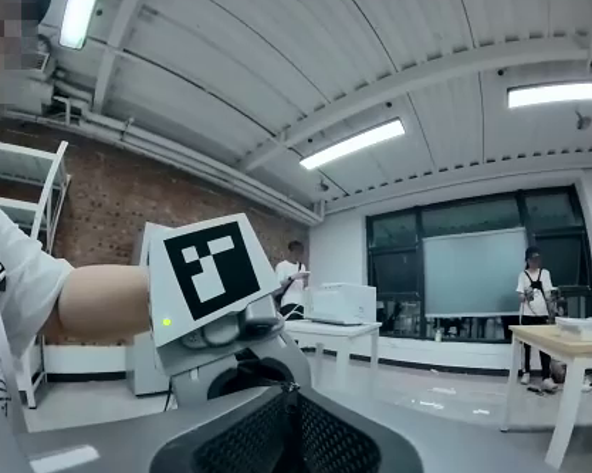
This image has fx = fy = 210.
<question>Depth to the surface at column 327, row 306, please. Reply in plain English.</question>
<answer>The surface at column 327, row 306 is at a depth of 4.3 ft.</answer>
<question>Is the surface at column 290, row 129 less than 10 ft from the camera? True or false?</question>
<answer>True.</answer>
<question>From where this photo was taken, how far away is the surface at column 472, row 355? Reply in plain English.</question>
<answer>The surface at column 472, row 355 lies at roughly 6.9 ft from the camera.</answer>
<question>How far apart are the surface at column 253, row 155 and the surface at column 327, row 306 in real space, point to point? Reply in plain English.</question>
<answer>The real-world distance between the surface at column 253, row 155 and the surface at column 327, row 306 is approximately 7.4 ft.</answer>
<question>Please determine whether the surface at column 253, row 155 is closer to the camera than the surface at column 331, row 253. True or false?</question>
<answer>True.</answer>
